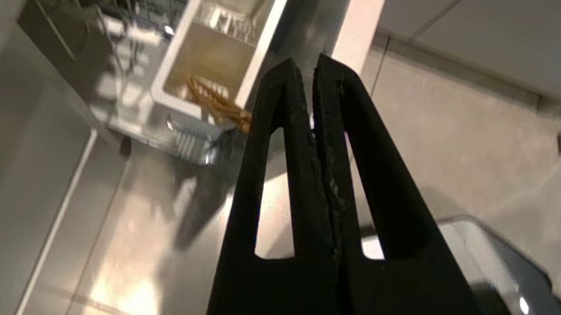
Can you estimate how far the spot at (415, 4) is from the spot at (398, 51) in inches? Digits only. 9.4
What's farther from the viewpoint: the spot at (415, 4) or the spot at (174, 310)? spot at (174, 310)
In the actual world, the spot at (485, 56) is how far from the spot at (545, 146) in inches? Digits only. 10.8
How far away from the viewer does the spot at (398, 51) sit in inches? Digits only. 44.6
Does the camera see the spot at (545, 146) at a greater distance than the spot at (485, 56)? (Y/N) Y
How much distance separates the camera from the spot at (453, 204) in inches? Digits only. 44.9
